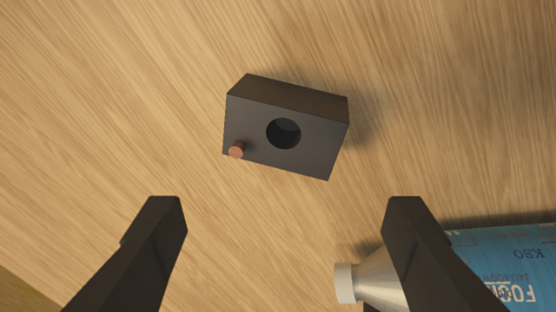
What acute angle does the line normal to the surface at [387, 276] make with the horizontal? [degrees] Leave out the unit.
23

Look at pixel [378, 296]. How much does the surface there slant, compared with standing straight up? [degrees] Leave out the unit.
50

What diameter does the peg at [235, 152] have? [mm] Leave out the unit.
8

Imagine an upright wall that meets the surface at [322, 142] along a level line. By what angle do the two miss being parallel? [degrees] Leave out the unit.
90

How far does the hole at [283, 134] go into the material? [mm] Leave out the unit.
23

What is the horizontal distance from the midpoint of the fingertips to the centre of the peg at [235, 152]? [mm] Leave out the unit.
39

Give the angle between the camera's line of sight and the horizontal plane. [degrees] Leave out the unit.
56

